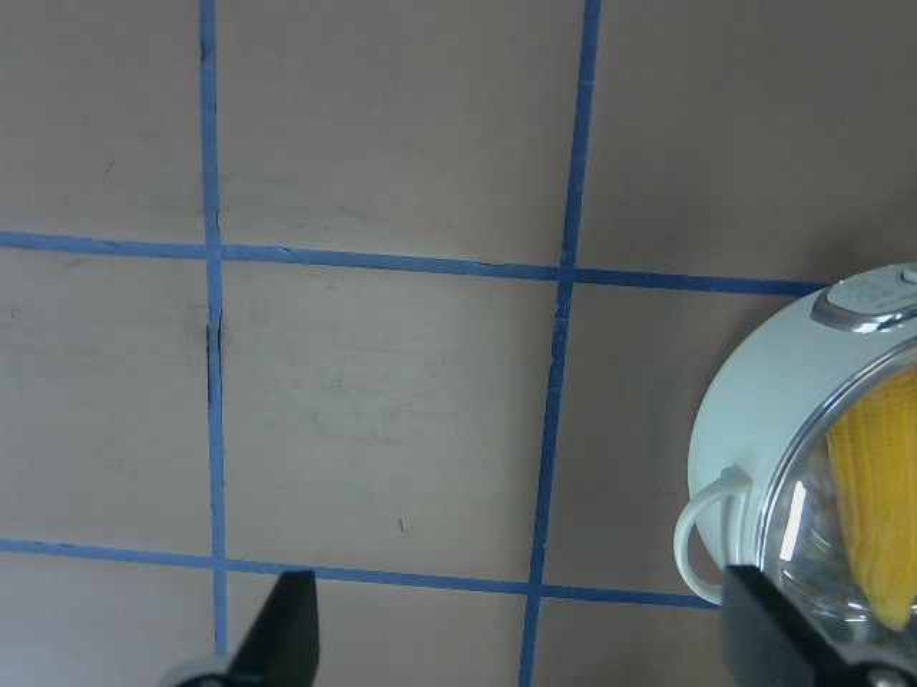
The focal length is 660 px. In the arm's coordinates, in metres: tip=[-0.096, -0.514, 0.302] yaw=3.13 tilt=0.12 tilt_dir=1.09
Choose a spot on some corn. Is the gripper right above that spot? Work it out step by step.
Corn: at (874, 440)
Where the gripper would land: (504, 337)
Offset right in the image ≈ 0.205 m
Offset up in the image ≈ -0.040 m
Image right, in the arm's axes = (cos(yaw), sin(yaw)) = (cos(3.13), sin(3.13)) = (-1.000, 0.012)
Image up, in the arm's axes = (-sin(yaw), cos(yaw)) = (-0.012, -1.000)
Move = offset right * image right + offset up * image up = 0.205 * (-1.000, 0.012) + (-0.040) * (-0.012, -1.000) = (-0.205, 0.042) m
Target = tip + move = (-0.096, -0.514) + (-0.205, 0.042) = (-0.301, -0.472) m
Length of the move = sqrt((-0.205)^2 + 0.042^2) = 0.209 m
Lined up (within 0.02 m)? 0.209 >= 0.02, so no
